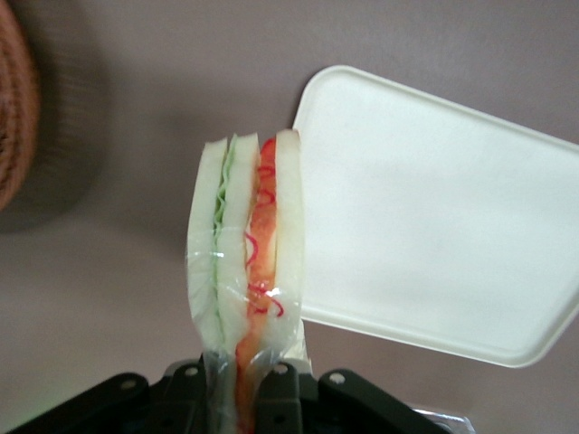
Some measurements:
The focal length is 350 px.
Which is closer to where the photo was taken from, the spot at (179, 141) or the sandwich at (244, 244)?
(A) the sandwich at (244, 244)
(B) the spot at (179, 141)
A
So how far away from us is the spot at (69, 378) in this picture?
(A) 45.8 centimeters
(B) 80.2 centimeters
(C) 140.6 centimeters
A
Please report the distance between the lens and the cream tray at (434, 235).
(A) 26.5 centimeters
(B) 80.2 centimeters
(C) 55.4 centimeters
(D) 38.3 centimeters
D
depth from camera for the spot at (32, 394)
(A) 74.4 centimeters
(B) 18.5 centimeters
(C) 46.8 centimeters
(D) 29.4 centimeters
C
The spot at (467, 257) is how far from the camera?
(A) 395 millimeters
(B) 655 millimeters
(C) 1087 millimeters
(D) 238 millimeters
A
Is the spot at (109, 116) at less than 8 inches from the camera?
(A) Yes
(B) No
B
